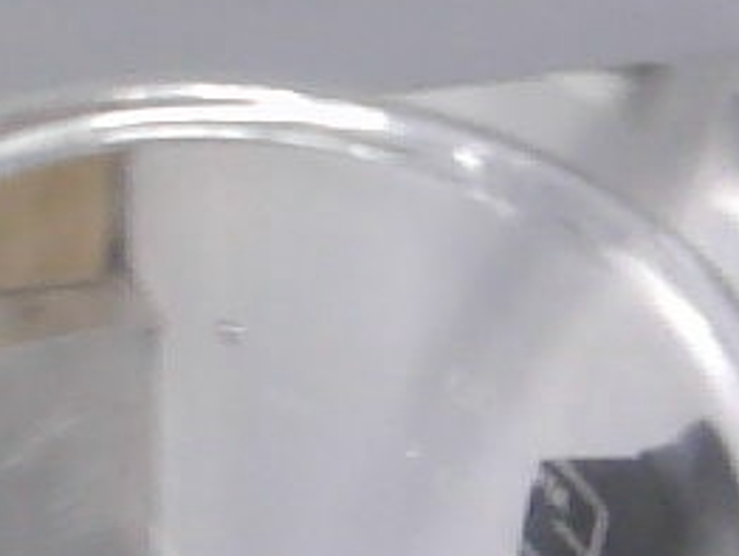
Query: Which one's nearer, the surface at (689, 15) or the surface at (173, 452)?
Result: the surface at (173, 452)
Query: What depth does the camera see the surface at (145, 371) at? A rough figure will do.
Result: 11 cm
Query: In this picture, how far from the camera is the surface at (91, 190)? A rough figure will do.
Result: 10 cm
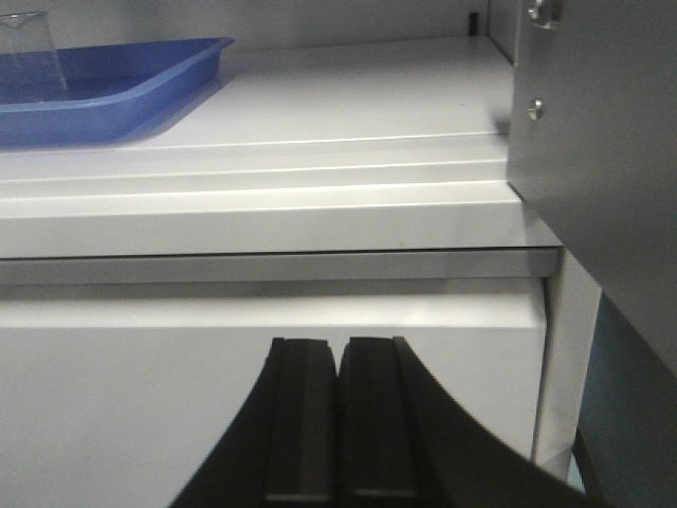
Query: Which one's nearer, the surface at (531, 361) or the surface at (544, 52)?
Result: the surface at (544, 52)
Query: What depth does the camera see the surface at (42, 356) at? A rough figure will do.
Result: 30 cm
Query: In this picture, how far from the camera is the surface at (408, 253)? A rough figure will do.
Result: 26 cm
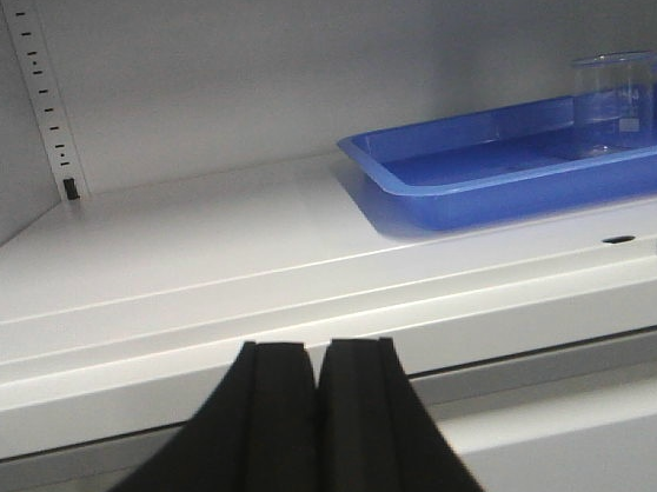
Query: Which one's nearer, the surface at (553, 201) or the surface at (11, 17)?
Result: the surface at (553, 201)
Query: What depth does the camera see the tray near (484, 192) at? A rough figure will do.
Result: 32 cm
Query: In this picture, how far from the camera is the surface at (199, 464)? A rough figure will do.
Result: 7 cm
